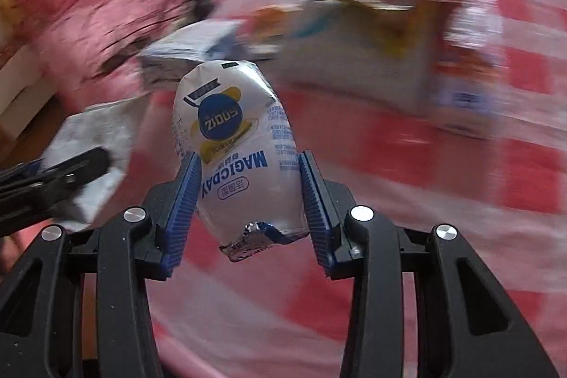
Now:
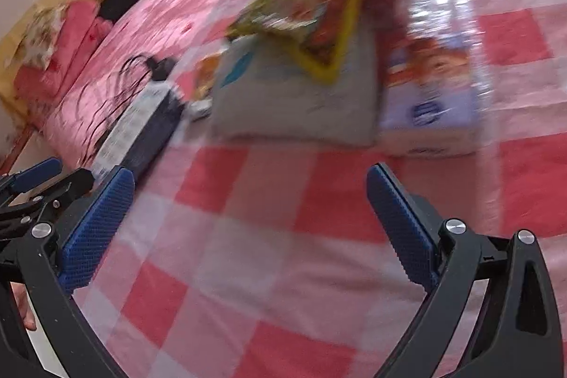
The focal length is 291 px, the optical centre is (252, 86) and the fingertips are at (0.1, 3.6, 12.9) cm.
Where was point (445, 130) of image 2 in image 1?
[476, 117]
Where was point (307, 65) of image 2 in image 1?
[381, 40]
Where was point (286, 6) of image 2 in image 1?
out of view
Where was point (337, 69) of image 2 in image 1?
[407, 50]
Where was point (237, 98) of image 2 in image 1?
[312, 52]
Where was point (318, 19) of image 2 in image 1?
[410, 9]
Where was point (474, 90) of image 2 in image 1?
[493, 97]
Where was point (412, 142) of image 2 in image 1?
[452, 119]
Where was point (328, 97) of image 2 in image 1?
[394, 70]
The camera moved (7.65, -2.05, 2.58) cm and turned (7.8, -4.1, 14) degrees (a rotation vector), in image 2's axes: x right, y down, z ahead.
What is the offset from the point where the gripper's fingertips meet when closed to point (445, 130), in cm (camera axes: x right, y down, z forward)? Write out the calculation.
Match in image 1: (476, 117)
Lens distortion: too large to triangulate
Depth ≈ 11.8 cm
Right of the camera ≈ 9.4 cm
Down from the camera ≈ 2.2 cm
From the fingertips = (right, down, depth) - fingertips = (9.4, 2.2, 11.8) - (0.1, 3.6, 12.9) = (9.3, -1.4, -1.1) cm
Between the fingers? no
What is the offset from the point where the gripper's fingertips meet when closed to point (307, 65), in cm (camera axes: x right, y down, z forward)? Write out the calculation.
Match in image 1: (381, 40)
Lens distortion: too large to triangulate
Depth ≈ 18.2 cm
Right of the camera = (x - centre x) × depth / focal length = (307 - 252) × 18.2 / 291 = 3.4 cm
Down from the camera = (y - centre y) × depth / focal length = (65 - 86) × 18.2 / 291 = -1.3 cm
From the fingertips = (right, down, depth) - fingertips = (3.4, -1.3, 18.2) - (0.1, 3.6, 12.9) = (3.3, -4.9, 5.3) cm
Between the fingers? no
